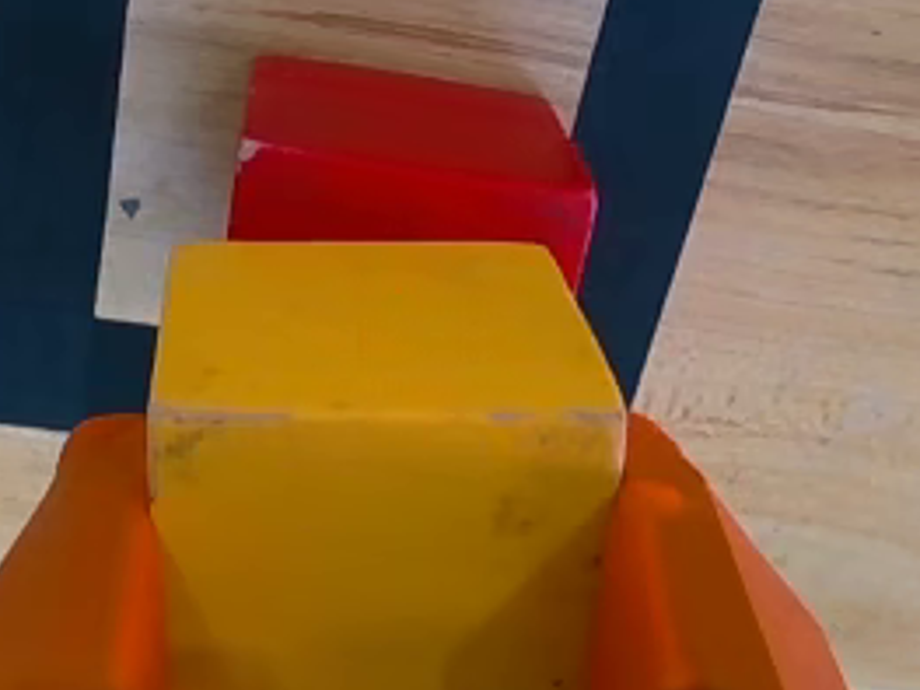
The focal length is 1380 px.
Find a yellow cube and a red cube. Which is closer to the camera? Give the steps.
Yellow cube: pixel (383, 499), depth ~ 12.4 cm
Red cube: pixel (411, 162), depth ~ 14.9 cm
Comparison: 12.4 < 14.9
Closer: yellow cube
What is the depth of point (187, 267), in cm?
14.2
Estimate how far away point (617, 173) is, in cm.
19.1
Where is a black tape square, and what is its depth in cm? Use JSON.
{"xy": [40, 43], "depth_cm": 18.3}
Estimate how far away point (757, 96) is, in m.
0.185
